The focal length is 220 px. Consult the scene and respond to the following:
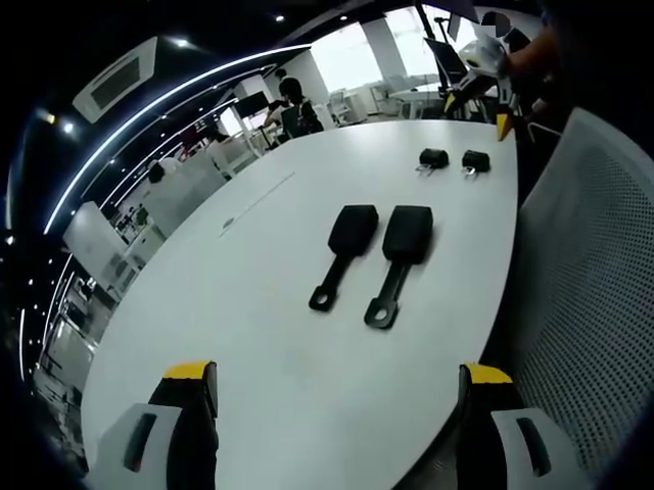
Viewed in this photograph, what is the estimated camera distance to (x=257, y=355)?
8.70 inches

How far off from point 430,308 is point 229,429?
253mm

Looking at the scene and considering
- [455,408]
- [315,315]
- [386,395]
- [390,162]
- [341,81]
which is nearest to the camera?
[455,408]

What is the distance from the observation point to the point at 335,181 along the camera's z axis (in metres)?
0.45

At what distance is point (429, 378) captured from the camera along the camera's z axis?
5.83 inches

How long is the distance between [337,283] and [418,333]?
0.11 m

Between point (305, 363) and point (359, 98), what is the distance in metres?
4.97

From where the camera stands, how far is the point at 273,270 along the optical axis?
0.32 m

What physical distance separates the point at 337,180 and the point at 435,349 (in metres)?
0.39

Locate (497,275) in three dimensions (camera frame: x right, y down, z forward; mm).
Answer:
(168, 15, 181)

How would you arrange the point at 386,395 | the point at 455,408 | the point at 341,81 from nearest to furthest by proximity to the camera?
the point at 455,408, the point at 386,395, the point at 341,81

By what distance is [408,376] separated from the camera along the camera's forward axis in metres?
0.16

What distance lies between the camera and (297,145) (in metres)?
0.87

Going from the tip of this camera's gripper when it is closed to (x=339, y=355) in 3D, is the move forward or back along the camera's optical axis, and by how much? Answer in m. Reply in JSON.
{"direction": "forward", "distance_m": 0.076}

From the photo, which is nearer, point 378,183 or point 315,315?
point 315,315

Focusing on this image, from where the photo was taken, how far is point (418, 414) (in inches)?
5.12

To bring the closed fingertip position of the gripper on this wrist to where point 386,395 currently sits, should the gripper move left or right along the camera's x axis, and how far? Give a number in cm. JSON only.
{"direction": "right", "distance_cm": 3.8}

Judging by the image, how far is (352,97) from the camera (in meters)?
3.51

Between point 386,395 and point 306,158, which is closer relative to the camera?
point 386,395

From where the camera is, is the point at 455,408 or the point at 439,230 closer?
the point at 455,408

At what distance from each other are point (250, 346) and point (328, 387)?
114 mm

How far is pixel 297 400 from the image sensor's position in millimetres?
171

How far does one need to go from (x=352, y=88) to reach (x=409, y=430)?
17.132ft

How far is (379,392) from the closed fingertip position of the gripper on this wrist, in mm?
73

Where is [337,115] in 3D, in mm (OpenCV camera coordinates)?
(14, -2916, 3651)

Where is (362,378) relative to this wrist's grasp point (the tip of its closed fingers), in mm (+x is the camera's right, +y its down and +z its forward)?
(19, 45, 54)

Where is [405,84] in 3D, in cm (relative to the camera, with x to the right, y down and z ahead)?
(121.2, -314.1, 275.1)
